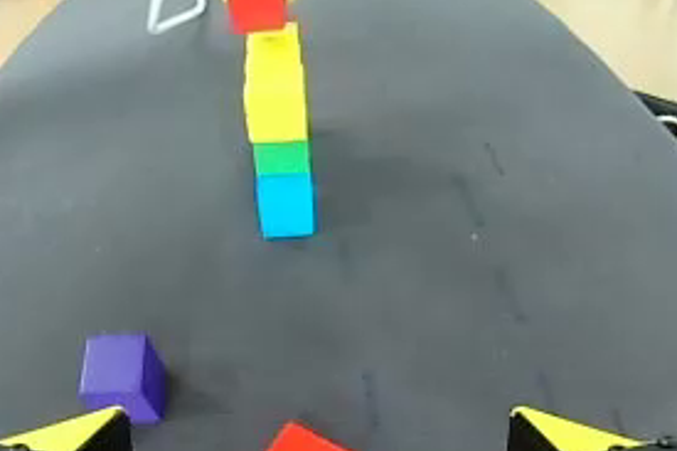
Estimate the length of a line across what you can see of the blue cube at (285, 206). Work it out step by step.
Physical size ≈ 3.4 cm
Edges: (283, 176), (288, 235)
Size in the image = √((288 - 283)² + (235 - 176)²) = 59 px
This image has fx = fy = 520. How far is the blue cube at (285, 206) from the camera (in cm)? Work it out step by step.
Distance = focal length · physical size / size in the image = 520 · 3.4 / 59 = 30.0 cm
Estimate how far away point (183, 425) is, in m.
0.217
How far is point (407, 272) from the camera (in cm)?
28.0
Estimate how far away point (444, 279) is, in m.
0.276
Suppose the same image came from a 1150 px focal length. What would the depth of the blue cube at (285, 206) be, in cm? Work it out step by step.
Distance = focal length · physical size / size in the image = 1150 · 3.4 / 59 = 66.3 cm
